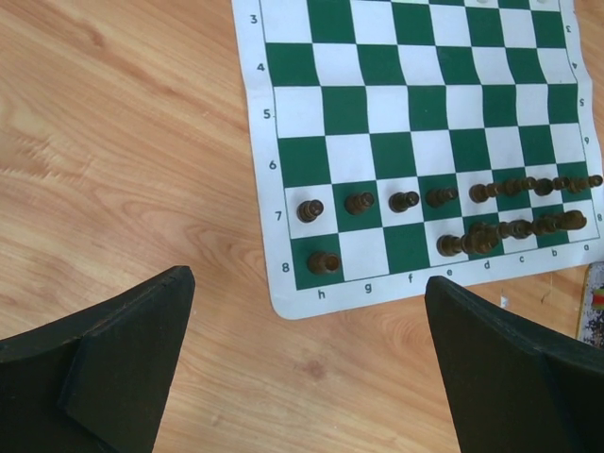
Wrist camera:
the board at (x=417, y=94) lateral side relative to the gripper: right
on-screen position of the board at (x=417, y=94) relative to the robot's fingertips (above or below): above
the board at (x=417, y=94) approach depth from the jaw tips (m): 0.220
